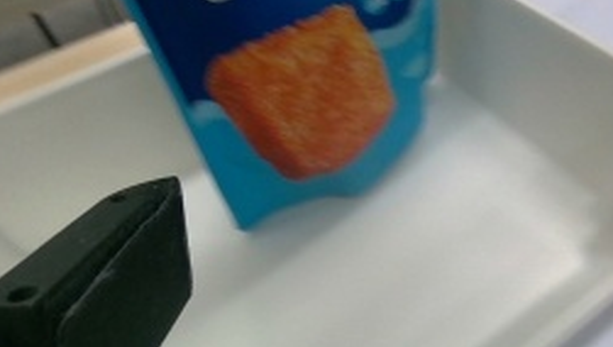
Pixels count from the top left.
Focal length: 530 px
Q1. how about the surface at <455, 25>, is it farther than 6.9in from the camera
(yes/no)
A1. yes

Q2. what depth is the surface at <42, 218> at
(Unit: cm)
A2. It's about 29.3cm away.

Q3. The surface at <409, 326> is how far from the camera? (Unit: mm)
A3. 237mm.

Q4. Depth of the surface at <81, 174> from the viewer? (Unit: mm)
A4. That's 290mm.

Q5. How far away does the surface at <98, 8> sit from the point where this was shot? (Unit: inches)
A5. Looks like 65.9in.

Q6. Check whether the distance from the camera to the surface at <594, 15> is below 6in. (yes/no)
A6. no

